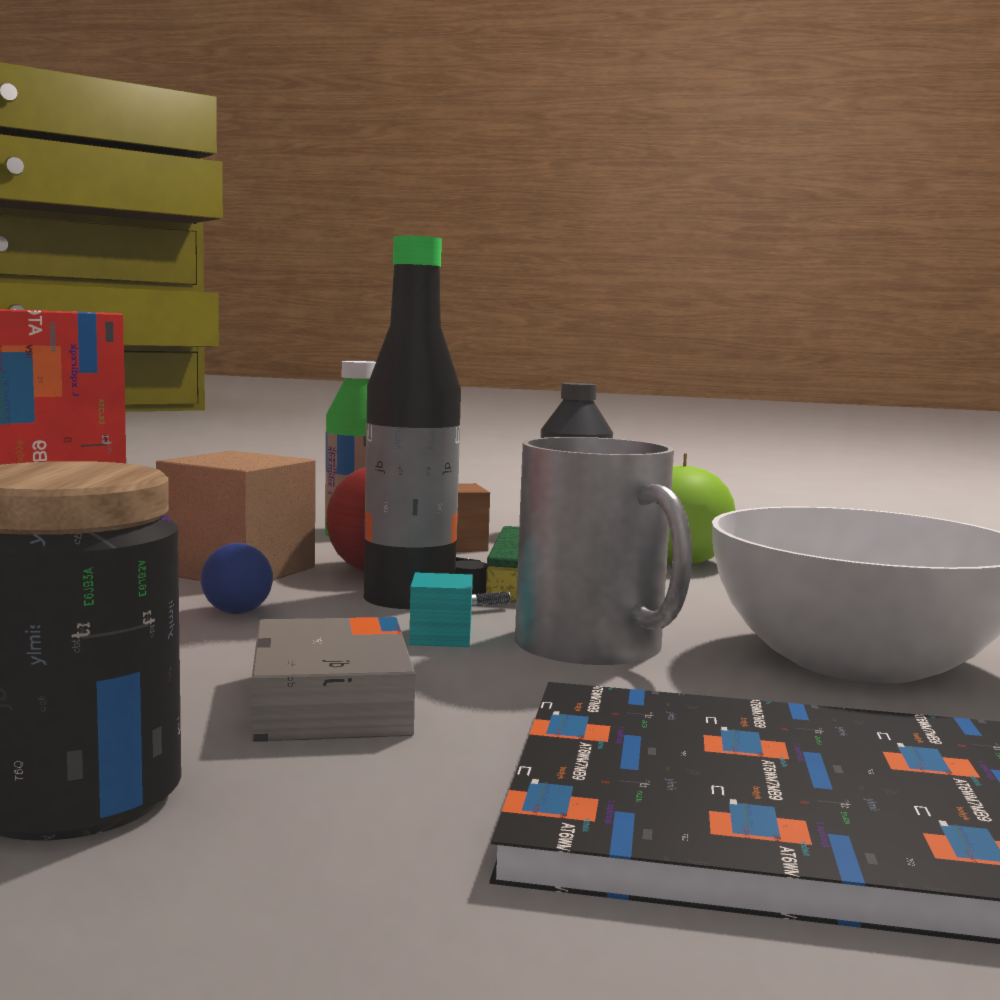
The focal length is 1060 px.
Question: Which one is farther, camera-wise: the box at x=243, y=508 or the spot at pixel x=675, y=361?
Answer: the spot at pixel x=675, y=361

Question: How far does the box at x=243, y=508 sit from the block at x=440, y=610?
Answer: Roughly 17.9cm in a straight line.

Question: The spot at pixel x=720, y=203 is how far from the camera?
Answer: Estimated at 282.7cm.

